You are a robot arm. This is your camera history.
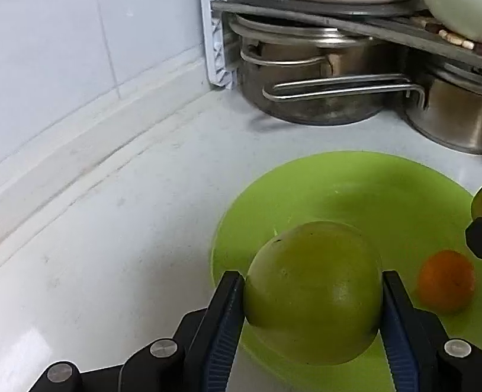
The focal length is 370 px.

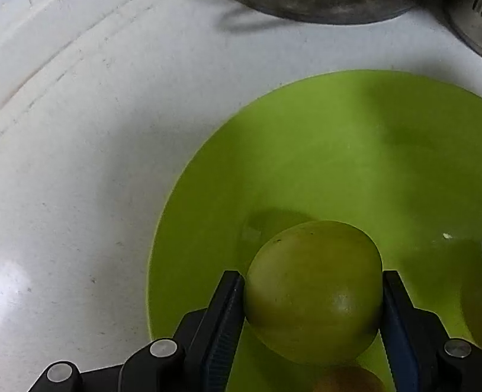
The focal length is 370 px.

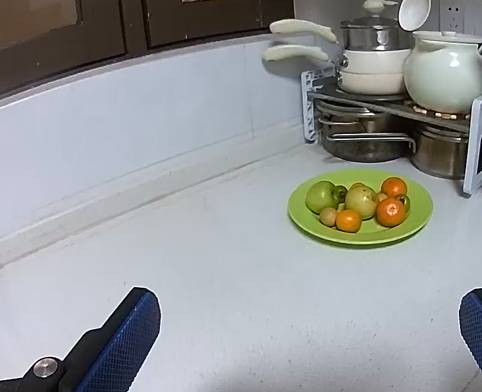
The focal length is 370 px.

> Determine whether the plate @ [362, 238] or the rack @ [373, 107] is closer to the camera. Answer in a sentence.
In this photo, of the plate @ [362, 238] and the rack @ [373, 107], the one closer to the camera is the plate.
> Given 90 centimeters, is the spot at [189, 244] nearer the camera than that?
Yes.
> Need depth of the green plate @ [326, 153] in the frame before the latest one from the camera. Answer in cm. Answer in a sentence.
Along the camera's viewing axis, the green plate @ [326, 153] in the frame before the latest one is 17.4 centimeters out.
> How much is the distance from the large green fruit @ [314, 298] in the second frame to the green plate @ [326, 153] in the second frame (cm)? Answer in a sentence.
In the real scene, the large green fruit @ [314, 298] in the second frame and the green plate @ [326, 153] in the second frame are separated by 9.4 centimeters, point to point.
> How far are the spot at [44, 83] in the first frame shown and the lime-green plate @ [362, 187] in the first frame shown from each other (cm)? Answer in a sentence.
Between the spot at [44, 83] in the first frame shown and the lime-green plate @ [362, 187] in the first frame shown, the distance is 31.8 centimeters.
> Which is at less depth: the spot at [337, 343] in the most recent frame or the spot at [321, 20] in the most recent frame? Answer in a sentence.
Of the spot at [337, 343] in the most recent frame and the spot at [321, 20] in the most recent frame, the lower depth value goes to the spot at [337, 343] in the most recent frame.
